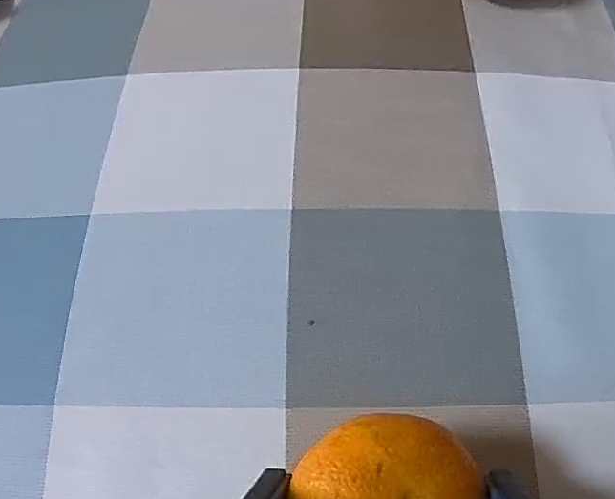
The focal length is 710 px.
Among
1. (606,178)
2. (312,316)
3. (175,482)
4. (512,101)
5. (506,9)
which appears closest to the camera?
(175,482)

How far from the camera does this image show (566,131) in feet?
0.770

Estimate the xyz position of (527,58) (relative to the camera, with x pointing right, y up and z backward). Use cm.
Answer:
(8.2, 7.4, -25.6)

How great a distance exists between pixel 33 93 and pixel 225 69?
0.074 metres

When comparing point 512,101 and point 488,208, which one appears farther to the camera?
point 512,101

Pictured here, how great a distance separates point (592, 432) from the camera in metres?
0.174

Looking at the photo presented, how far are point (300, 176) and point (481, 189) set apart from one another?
2.25 inches

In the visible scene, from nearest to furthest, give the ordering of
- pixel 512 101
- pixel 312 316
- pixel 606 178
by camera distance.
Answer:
pixel 312 316, pixel 606 178, pixel 512 101

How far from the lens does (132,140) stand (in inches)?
9.29

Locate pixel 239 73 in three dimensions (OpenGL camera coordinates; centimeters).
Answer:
(-2.5, 6.4, -25.3)

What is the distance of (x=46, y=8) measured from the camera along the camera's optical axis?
28.4 cm

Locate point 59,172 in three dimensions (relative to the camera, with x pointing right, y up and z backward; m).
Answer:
(-0.084, 0.027, -0.230)

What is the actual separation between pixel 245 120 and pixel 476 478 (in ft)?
0.486

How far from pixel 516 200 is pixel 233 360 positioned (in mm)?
100

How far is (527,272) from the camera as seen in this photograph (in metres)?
0.203

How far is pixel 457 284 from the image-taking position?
200mm

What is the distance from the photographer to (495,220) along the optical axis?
8.39 inches

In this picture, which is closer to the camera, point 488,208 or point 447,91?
point 488,208

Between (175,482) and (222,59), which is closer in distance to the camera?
(175,482)

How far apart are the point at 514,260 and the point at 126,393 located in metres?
0.117

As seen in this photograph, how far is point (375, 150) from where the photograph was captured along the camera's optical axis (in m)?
0.230

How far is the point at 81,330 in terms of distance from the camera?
19.6 centimetres
